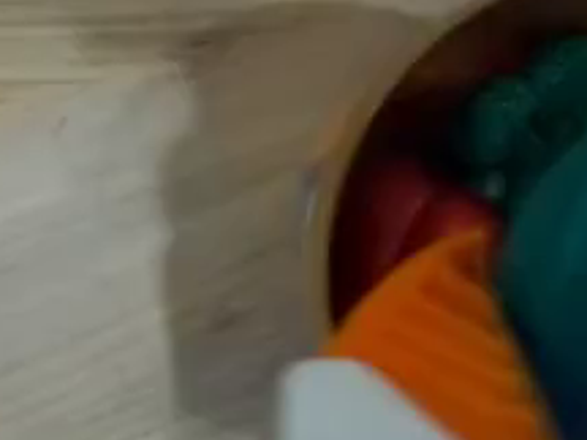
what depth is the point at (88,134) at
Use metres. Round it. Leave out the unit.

0.32

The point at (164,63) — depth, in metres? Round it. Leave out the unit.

0.32

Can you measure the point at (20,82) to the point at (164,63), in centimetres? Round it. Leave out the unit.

5

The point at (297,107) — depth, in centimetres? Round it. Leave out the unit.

33

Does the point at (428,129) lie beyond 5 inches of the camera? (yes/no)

yes

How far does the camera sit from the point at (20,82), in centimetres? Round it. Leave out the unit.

32

